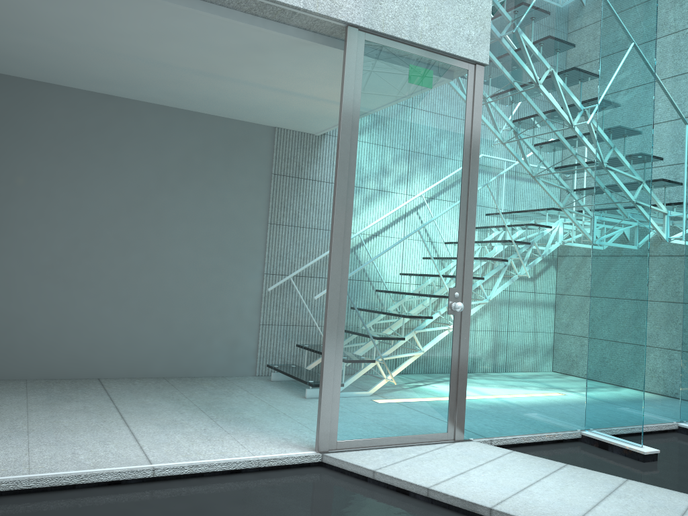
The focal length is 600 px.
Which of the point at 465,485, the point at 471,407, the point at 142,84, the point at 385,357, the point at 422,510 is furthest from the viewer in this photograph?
the point at 142,84

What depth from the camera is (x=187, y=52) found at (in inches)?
130

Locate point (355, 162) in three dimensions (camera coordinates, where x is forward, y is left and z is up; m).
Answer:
(2.90, -0.05, 0.36)

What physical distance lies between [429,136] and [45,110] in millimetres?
2667

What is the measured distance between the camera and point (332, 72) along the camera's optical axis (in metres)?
3.47

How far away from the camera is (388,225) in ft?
9.79

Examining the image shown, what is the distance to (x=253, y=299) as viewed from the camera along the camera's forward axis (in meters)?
4.71

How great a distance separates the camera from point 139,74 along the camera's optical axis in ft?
12.3

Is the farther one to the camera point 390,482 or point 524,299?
point 524,299

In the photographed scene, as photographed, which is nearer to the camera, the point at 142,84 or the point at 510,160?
the point at 510,160

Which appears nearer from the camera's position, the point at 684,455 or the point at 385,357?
the point at 385,357

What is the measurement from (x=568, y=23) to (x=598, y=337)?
1917 millimetres

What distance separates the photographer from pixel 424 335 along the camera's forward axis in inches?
121

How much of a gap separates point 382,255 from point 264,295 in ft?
6.56

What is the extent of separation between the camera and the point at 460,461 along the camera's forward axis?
277 centimetres

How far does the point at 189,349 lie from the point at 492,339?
7.61 ft

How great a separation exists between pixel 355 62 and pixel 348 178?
0.57 metres

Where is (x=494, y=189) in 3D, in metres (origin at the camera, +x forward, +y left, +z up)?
(3.32, -0.84, 0.27)

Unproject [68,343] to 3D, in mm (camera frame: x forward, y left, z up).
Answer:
(4073, 1886, -727)

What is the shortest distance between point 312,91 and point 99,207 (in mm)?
1720

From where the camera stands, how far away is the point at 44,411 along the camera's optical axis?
3159 millimetres

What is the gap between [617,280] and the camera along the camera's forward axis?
11.5 feet

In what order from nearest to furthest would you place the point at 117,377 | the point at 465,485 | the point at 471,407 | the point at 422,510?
the point at 422,510 < the point at 465,485 < the point at 471,407 < the point at 117,377
